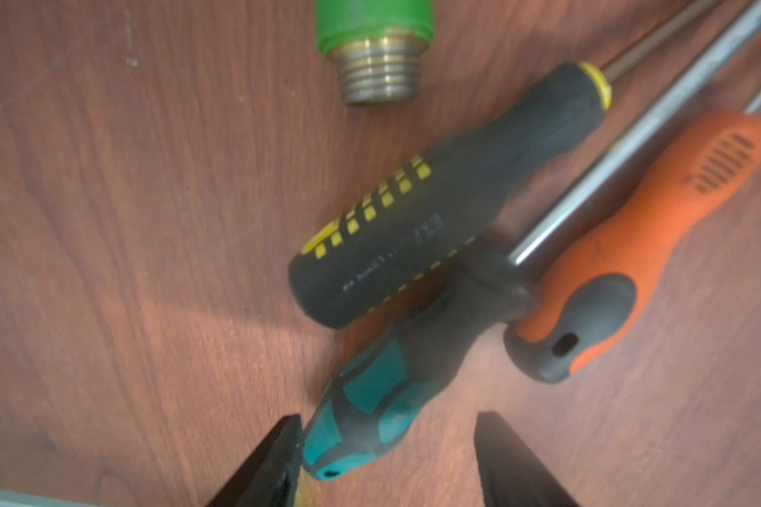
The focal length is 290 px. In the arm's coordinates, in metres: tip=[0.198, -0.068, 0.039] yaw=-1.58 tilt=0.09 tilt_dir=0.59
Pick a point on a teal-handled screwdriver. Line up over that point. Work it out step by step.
Teal-handled screwdriver: at (378, 390)
Spot straight below the gripper: (393, 417)
Offset right in the image: about -0.005 m
Offset up in the image: about 0.008 m
Image right, in the arm's axes = (cos(yaw), sin(yaw)) = (cos(-1.58), sin(-1.58)) = (-0.009, -1.000)
Image up, in the arm's axes = (-sin(yaw), cos(yaw)) = (1.000, -0.009)
Move = offset right * image right + offset up * image up = -0.005 * (-0.009, -1.000) + 0.008 * (1.000, -0.009) = (0.008, 0.005) m
Goal = tip + move = (0.198, -0.068) + (0.008, 0.005) = (0.206, -0.063) m
Length of the move = sqrt(0.008^2 + 0.005^2) = 0.009 m
Lined up before moving (within 0.02 m)? 0.009 < 0.02, so yes
